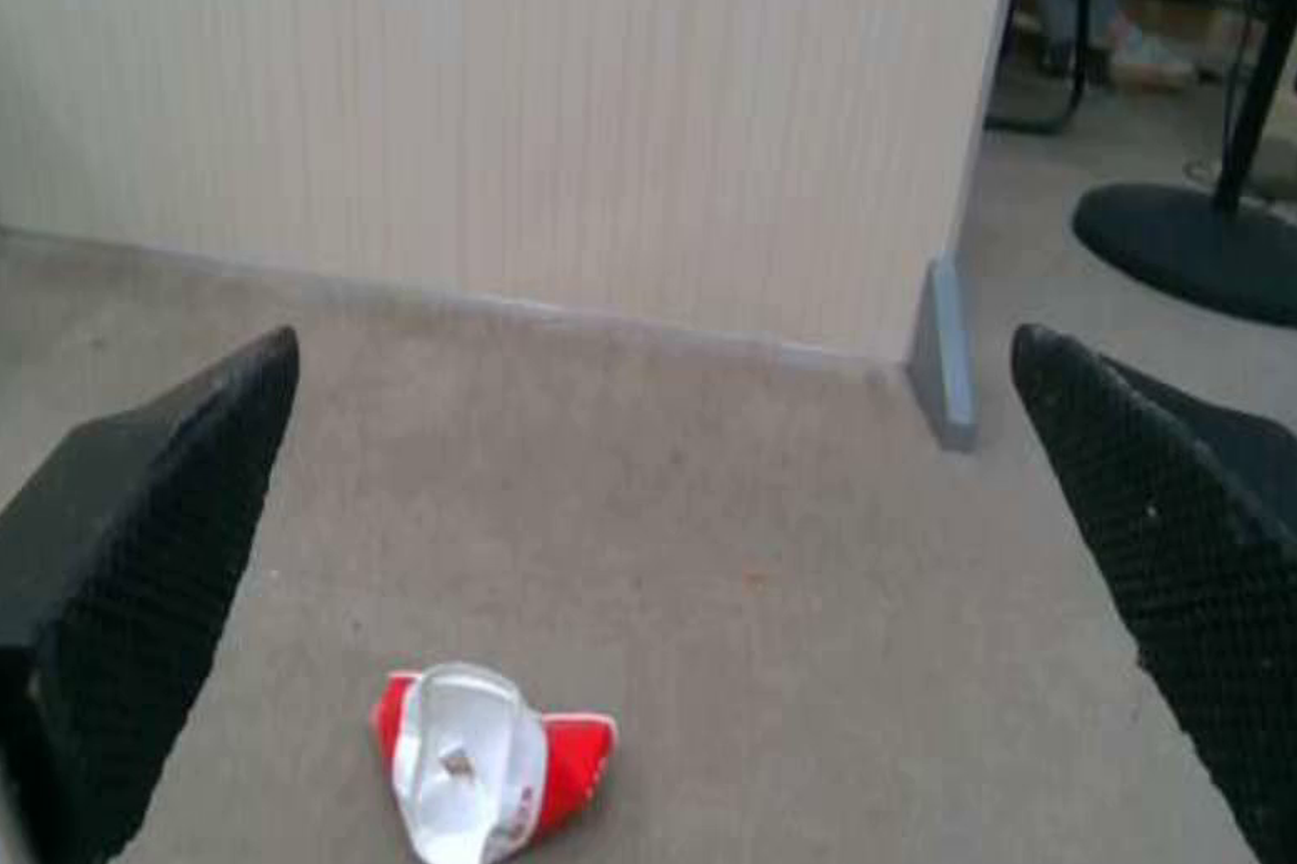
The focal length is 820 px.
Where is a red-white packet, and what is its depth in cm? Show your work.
Position in the image: (490, 764)
Edge pixels: (377, 736), (578, 816)
Span in pixels = sqrt((578 - 377)**2 + (816 - 736)**2) = 216 px
Real span ~ 13.6 cm
Depth = focal length * real span / span in pixels = 820 * 13.6 / 216 = 51.6 cm
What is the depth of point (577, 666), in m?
0.619
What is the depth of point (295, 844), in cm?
49.5
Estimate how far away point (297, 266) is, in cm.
106.2
